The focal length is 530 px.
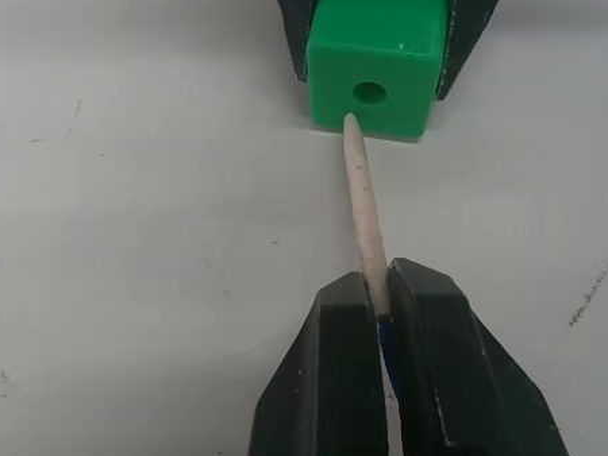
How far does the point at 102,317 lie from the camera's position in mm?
119

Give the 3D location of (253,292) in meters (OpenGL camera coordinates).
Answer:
(-0.011, -0.014, -0.118)

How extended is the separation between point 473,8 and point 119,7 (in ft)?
0.33

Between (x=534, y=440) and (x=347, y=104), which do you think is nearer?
(x=534, y=440)

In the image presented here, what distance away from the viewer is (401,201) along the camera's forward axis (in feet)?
0.41

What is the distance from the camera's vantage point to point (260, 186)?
5.07 inches

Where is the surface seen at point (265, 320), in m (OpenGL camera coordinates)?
(-0.008, -0.020, -0.115)

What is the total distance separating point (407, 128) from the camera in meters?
0.13

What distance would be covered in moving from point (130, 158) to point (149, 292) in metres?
0.04

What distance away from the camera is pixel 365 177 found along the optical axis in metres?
0.12

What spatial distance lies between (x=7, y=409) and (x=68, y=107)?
76mm

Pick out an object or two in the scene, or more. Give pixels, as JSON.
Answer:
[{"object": "lace", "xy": [361, 201]}]

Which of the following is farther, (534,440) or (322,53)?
(322,53)

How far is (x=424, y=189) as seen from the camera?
127 millimetres

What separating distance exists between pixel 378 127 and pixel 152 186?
0.187 ft

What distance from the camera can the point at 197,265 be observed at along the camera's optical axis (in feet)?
0.40

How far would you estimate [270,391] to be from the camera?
6.9 cm
